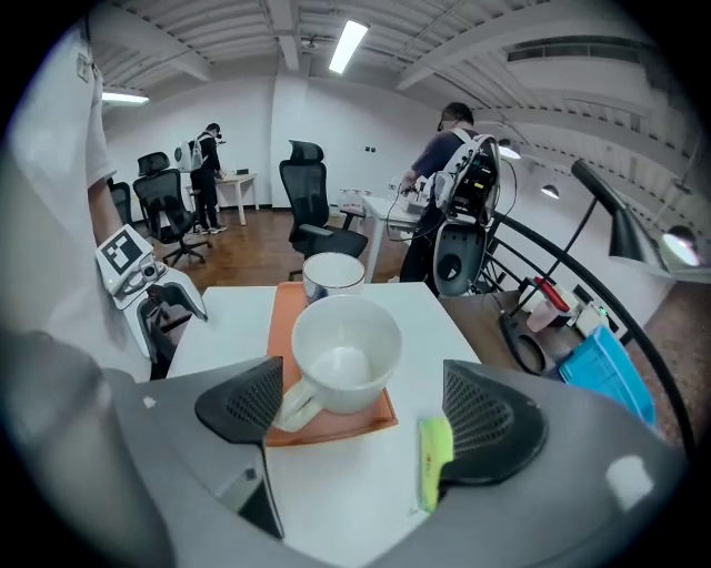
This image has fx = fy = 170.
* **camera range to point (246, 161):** 2.86 meters
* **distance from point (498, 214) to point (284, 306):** 1.80 meters
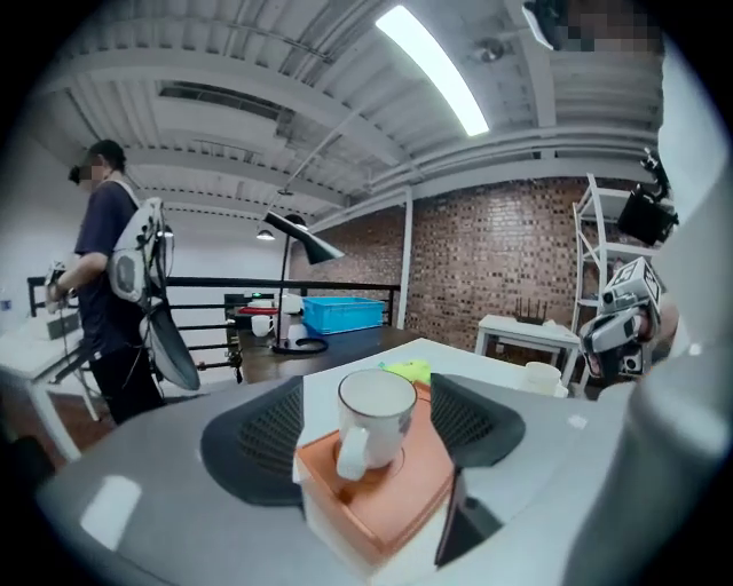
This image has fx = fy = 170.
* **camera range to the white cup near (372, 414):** 0.12 meters
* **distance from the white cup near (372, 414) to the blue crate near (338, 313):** 0.74 meters
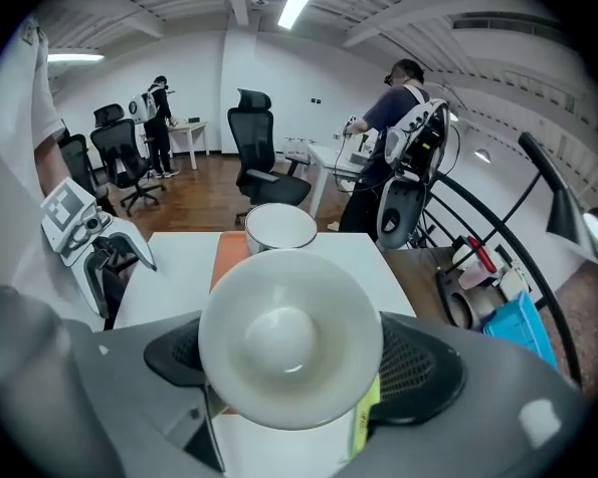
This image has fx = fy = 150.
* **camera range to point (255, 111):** 1.01 meters
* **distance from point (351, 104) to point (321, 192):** 3.15 meters
